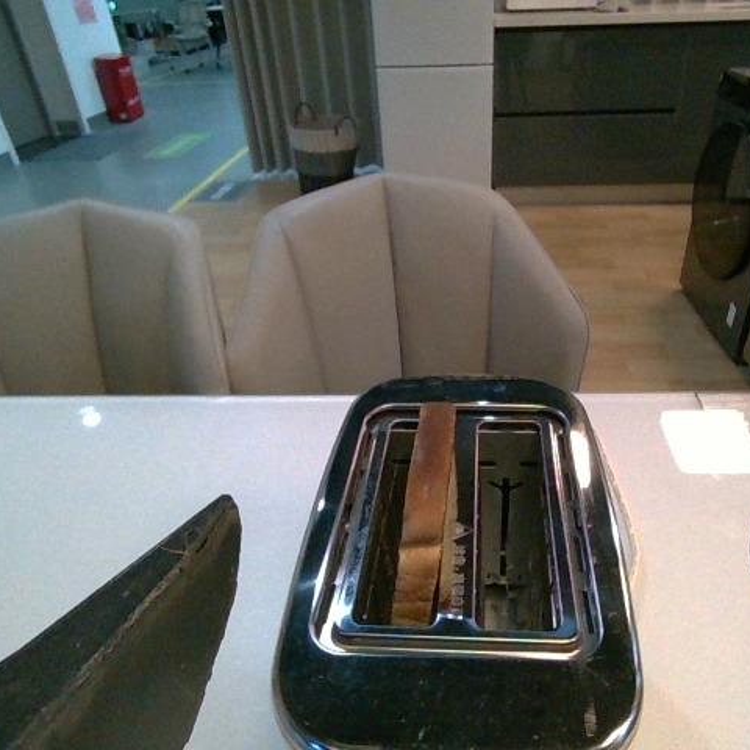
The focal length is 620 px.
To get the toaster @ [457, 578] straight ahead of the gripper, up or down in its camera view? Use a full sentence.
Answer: In image space, the end effector points at the toaster @ [457, 578] after moving down.
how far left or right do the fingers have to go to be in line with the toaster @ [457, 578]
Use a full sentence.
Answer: Measured sideways from the fingers, the position of the toaster @ [457, 578] is 0.1 inches to the left.
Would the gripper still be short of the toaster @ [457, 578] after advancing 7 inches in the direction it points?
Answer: no
